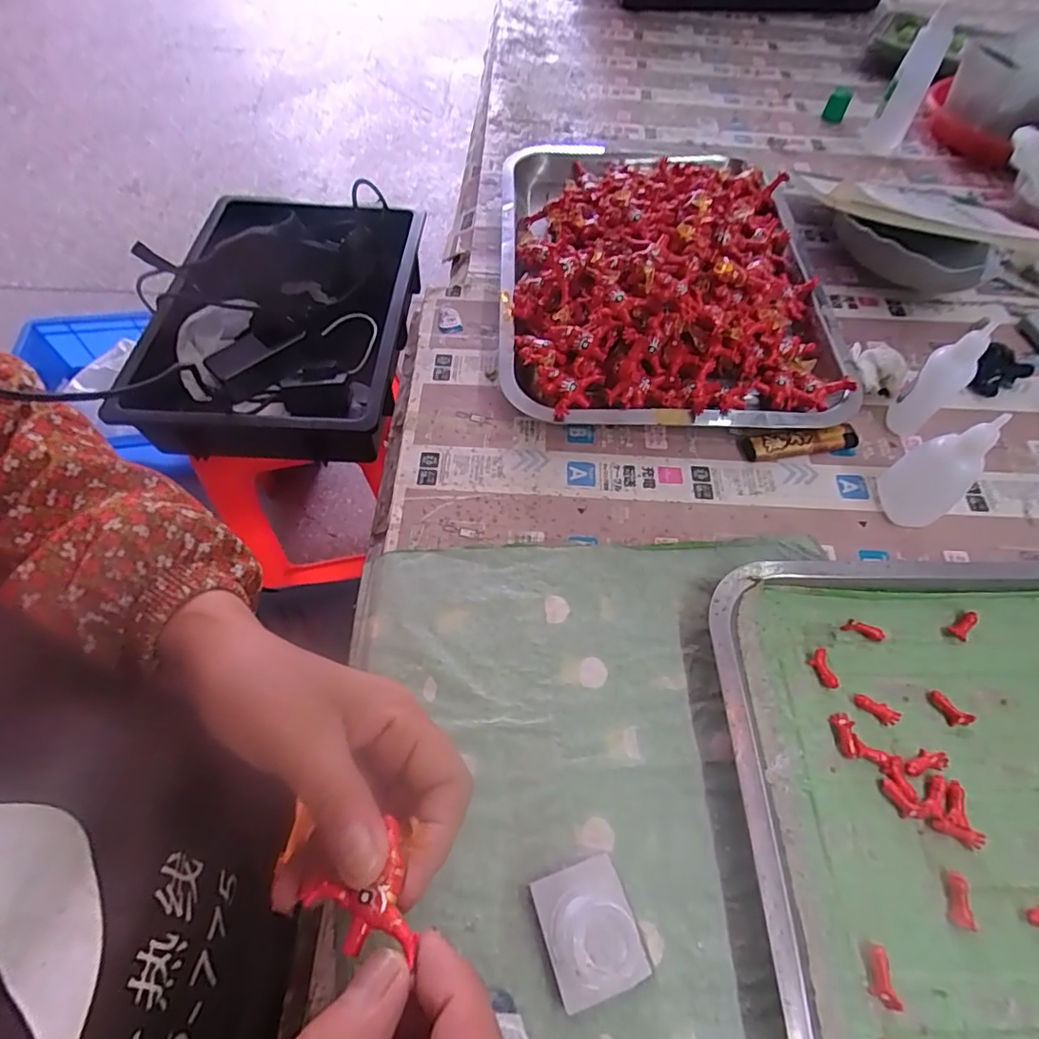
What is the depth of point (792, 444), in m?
0.393
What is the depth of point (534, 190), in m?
0.425
